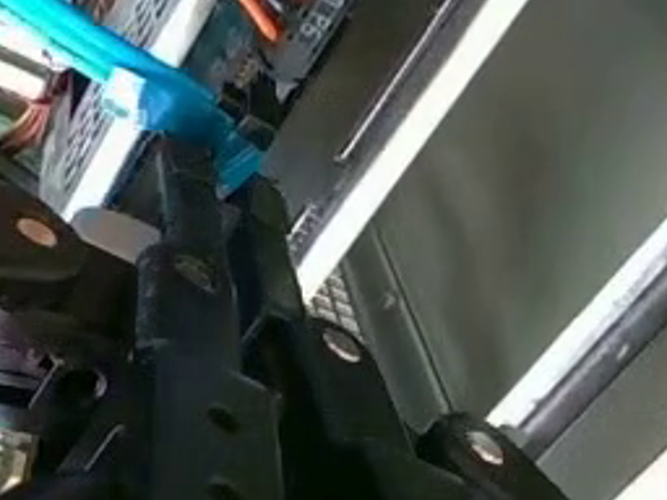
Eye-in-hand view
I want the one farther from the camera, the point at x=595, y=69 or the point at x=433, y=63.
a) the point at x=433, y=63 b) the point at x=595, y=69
b)
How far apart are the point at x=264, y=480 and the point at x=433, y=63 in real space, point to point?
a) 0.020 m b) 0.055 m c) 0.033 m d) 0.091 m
d)
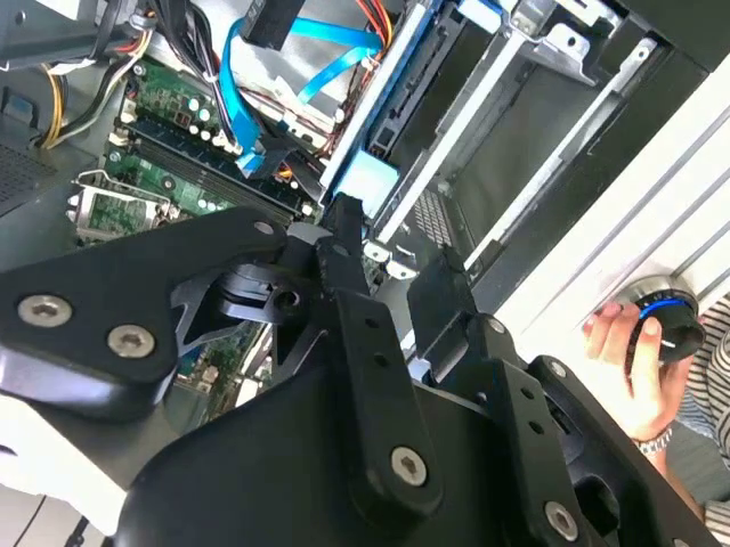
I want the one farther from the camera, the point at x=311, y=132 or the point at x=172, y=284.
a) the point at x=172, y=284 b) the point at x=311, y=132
b)
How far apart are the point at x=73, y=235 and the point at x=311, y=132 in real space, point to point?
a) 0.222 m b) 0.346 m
a)
